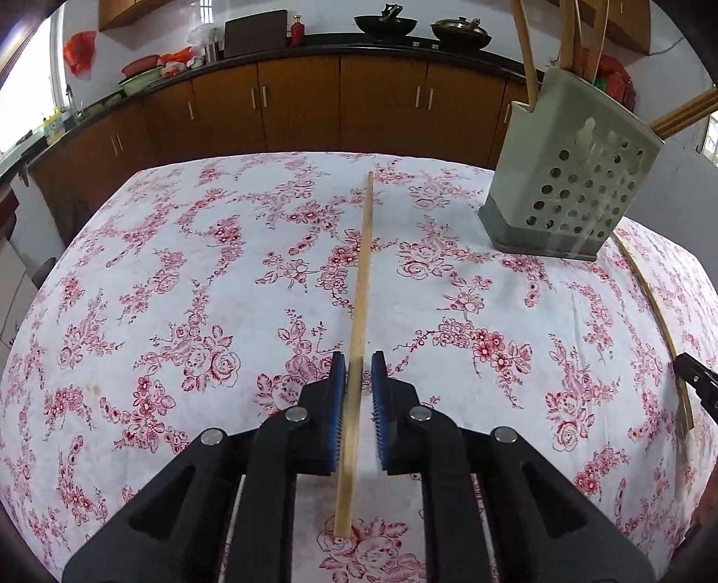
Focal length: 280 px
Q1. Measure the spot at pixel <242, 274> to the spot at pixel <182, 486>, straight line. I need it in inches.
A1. 5.4

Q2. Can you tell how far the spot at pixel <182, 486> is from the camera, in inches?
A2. 1.8

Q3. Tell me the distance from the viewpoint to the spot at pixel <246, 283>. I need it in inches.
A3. 6.4

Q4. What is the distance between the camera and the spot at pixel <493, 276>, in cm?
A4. 17.3

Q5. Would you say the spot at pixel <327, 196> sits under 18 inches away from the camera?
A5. yes

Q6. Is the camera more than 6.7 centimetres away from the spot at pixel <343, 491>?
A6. yes

